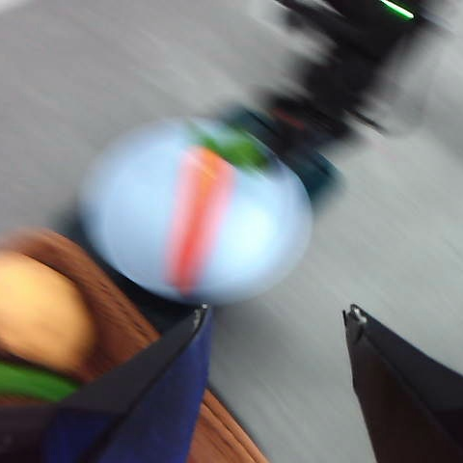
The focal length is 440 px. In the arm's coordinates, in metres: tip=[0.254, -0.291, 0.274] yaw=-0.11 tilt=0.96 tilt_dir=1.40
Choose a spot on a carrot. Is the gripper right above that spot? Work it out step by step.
Carrot: at (194, 217)
Where the gripper would land: (260, 451)
Error right in the picture ≈ -0.070 m
Error up in the picture ≈ 0.219 m
Picture right, in the arm's axes = (cos(yaw), sin(yaw)) = (cos(-0.11), sin(-0.11)) = (0.994, -0.110)
Picture up, in the arm's axes = (-sin(yaw), cos(yaw)) = (0.110, 0.994)
Move = error right × picture right + error up × picture up = -0.070 × (0.994, -0.110) + 0.219 × (0.110, 0.994) = (-0.045, 0.225) m
Goal = tip + move = (0.254, -0.291) + (-0.045, 0.225) = (0.209, -0.066) m
Length of the move = √((-0.045)² + 0.225²) = 0.229 m
Lined up (within 0.02 m)? 0.229 ≥ 0.02, so no
